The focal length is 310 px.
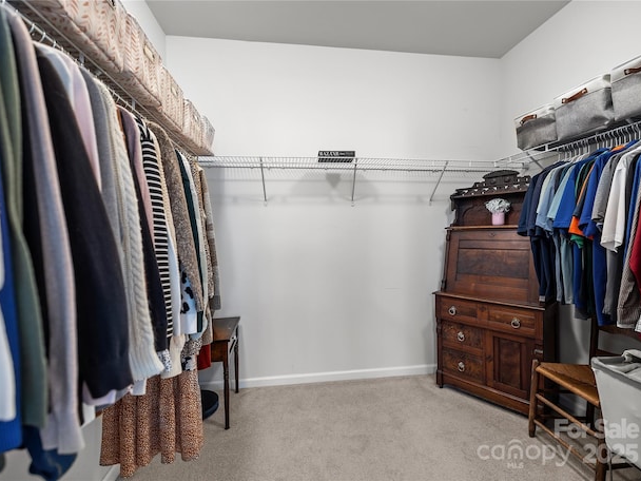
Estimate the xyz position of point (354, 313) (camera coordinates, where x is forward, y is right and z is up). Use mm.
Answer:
(2410, 272, -579)

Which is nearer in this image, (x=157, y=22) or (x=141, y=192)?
(x=141, y=192)

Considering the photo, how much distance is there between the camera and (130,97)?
1219mm

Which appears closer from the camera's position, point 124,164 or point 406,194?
point 124,164

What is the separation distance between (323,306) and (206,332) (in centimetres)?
124

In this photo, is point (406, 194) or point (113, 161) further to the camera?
point (406, 194)

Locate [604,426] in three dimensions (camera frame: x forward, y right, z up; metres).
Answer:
(1.28, 1.21, -0.79)

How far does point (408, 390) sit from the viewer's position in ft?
7.19

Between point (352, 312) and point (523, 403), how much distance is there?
3.94 ft

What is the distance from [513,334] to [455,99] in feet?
6.01

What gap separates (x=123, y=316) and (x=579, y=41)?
8.84ft

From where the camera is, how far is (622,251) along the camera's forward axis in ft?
3.94

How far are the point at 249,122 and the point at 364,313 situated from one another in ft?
5.57

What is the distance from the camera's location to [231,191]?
89.4 inches

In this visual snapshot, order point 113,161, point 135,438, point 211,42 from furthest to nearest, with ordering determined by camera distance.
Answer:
point 211,42 > point 135,438 > point 113,161

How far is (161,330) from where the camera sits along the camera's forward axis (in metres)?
0.76

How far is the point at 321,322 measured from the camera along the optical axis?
2379mm

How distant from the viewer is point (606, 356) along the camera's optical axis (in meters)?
1.55

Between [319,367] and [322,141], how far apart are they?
68.6 inches

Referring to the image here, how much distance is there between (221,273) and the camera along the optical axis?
228 centimetres

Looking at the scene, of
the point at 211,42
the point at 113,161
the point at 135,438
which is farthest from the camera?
the point at 211,42

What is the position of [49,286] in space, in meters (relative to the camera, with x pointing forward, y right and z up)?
(0.48, -0.42, -0.07)

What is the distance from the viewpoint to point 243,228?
2.29m
